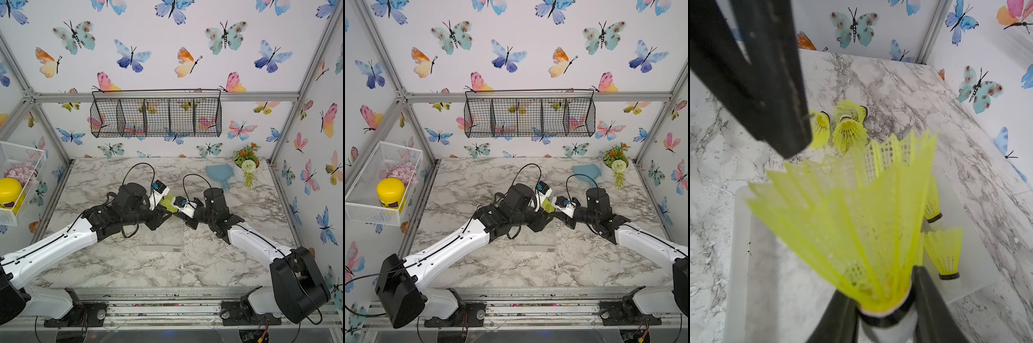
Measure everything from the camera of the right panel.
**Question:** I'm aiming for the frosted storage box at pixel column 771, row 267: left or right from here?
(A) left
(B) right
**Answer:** A

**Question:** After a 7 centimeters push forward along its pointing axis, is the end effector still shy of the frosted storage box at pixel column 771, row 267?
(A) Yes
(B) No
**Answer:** A

